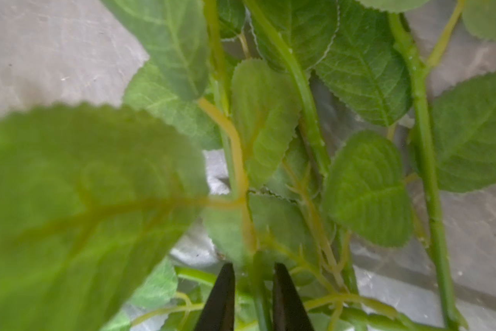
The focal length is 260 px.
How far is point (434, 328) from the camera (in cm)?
9.4
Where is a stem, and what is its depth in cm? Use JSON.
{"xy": [404, 43], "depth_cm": 9.4}
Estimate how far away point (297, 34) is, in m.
0.098
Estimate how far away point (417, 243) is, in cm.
10.6
